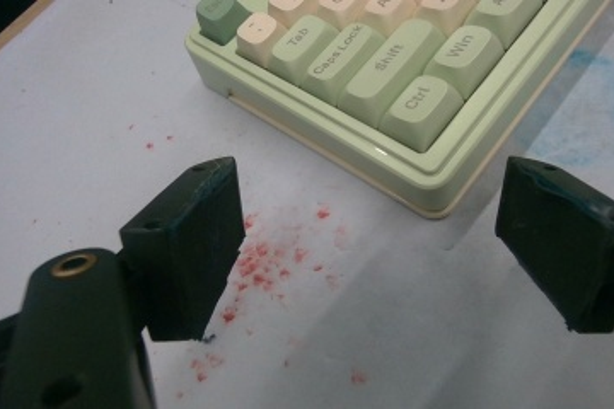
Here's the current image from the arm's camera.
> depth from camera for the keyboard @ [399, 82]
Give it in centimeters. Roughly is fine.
approximately 12 cm
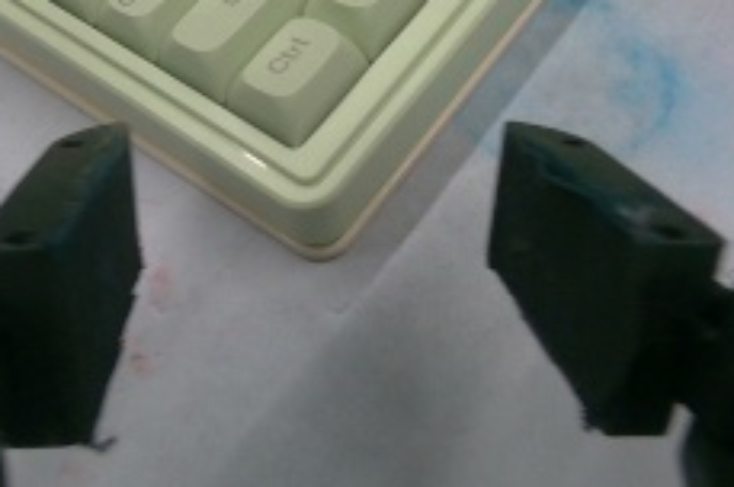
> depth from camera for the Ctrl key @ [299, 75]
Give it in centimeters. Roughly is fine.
approximately 13 cm
